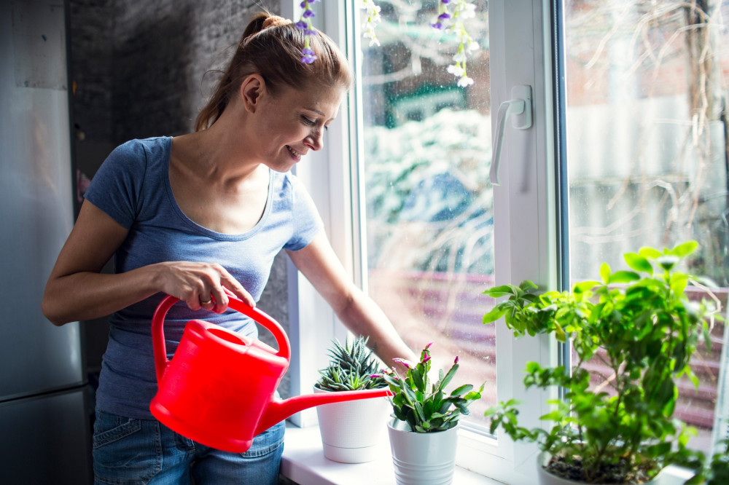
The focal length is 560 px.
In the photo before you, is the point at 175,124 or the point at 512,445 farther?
the point at 175,124

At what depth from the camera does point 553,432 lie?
69 cm

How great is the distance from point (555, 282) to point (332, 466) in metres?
0.63

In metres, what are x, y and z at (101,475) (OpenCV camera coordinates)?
(-0.51, 0.45, 1.09)

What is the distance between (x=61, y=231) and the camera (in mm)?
1412

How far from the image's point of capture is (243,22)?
1589 millimetres

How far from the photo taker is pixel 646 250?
0.67 meters

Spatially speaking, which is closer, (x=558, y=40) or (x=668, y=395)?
(x=668, y=395)

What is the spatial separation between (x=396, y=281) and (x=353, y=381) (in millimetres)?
331

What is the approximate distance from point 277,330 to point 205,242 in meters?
0.31

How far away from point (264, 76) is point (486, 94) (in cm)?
45

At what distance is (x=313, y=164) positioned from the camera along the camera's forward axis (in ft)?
5.00

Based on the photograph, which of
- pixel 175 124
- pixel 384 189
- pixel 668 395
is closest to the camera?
pixel 668 395

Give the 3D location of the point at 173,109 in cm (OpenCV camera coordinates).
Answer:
(-67, -47, 197)

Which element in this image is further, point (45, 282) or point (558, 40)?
point (45, 282)

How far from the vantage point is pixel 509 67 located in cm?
105

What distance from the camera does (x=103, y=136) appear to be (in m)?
2.42

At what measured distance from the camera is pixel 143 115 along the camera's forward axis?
7.20 feet

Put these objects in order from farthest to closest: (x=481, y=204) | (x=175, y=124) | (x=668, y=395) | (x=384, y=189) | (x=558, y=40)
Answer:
1. (x=175, y=124)
2. (x=384, y=189)
3. (x=481, y=204)
4. (x=558, y=40)
5. (x=668, y=395)

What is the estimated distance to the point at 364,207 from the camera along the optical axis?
1.49 metres

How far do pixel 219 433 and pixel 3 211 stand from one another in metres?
0.85

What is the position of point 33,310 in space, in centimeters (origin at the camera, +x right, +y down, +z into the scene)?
(-80, 16, 136)

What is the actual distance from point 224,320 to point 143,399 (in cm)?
22
